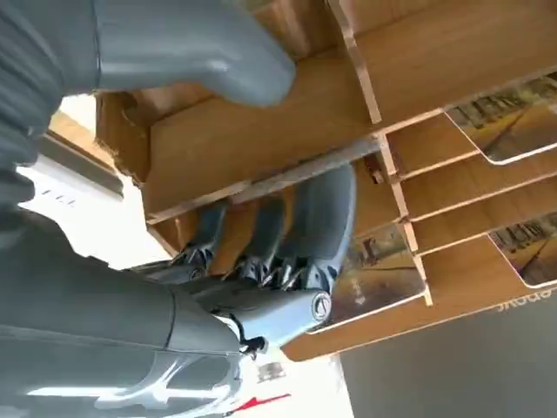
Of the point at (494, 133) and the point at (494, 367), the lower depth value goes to the point at (494, 133).
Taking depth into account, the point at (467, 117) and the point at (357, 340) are 6.0 in apart.
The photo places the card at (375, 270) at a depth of 6.6 in.
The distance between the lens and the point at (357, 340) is 9.1 in.
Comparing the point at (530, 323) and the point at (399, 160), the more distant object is the point at (530, 323).
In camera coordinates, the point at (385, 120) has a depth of 5.5 in.
